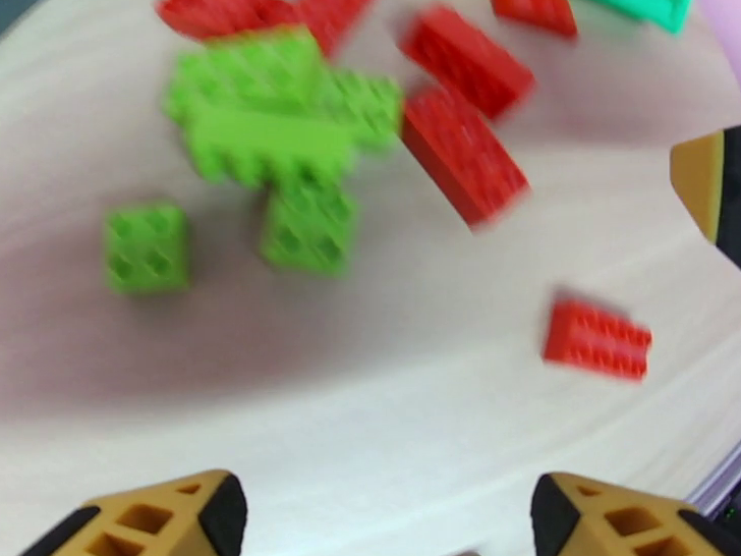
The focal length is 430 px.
The small green brick at (146, 237), left of the hand or right of it?
(a) right
(b) left
(b)
In the image, to point at the small green brick at (146, 237), up or down for the end effector?
(a) up
(b) down
(a)
how far in front of the tool tip is the small green brick at (146, 237), along the approach
(a) 7.7cm
(b) 3.7cm
(a)
